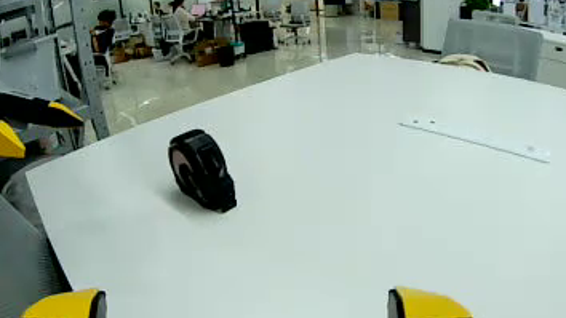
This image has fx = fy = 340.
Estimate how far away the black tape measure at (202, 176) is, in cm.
41.0
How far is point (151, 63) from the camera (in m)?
5.524
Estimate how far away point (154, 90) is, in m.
4.025
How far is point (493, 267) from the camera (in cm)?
24.6
